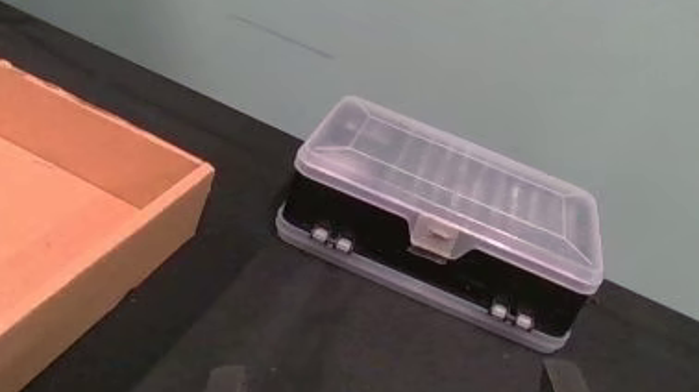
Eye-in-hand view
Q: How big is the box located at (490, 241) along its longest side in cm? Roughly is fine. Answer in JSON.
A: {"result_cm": 15}
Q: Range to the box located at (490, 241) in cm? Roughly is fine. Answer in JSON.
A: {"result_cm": 34}
